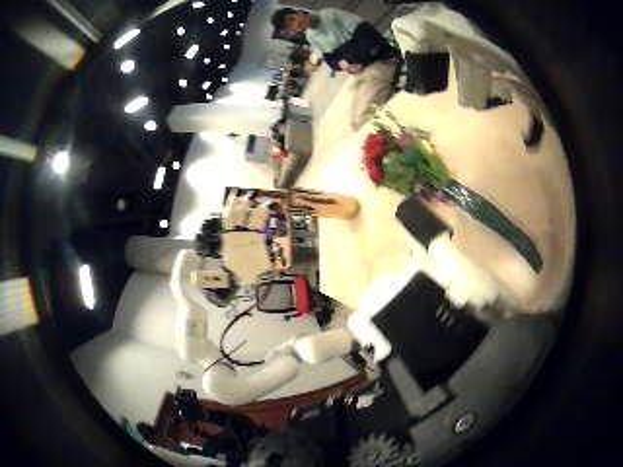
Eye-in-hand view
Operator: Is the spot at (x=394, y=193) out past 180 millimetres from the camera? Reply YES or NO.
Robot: YES
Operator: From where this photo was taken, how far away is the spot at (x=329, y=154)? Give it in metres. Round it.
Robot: 0.65 metres
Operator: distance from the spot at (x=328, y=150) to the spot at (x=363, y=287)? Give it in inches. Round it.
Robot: 24 inches
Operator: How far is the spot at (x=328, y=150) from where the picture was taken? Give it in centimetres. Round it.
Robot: 66 centimetres
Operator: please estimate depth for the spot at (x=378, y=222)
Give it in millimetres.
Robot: 424 millimetres
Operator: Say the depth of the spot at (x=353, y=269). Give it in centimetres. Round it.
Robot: 52 centimetres
